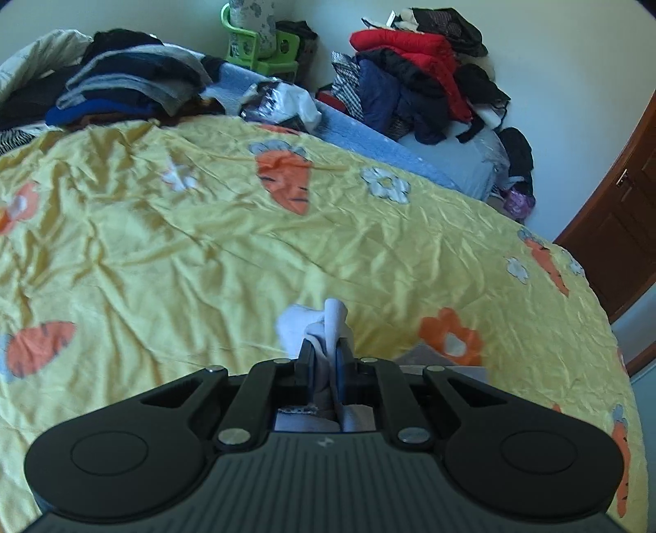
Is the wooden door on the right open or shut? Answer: The wooden door looks shut.
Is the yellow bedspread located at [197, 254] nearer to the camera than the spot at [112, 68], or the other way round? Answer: the yellow bedspread located at [197, 254]
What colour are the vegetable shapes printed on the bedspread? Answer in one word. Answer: Orange
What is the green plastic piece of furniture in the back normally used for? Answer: Sitting on
